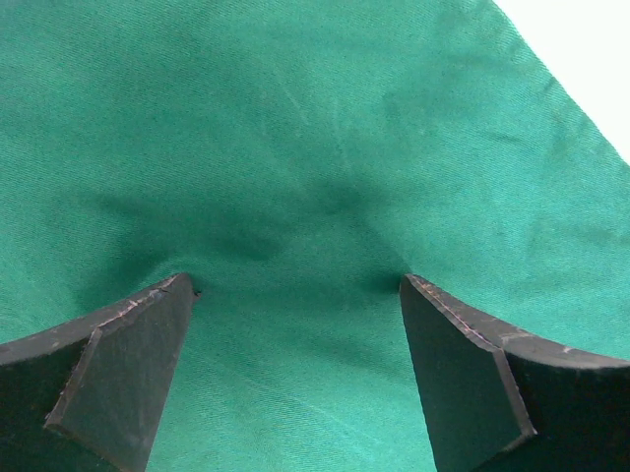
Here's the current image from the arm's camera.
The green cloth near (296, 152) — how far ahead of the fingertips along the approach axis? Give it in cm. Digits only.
3.7
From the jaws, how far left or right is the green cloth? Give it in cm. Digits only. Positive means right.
0.1
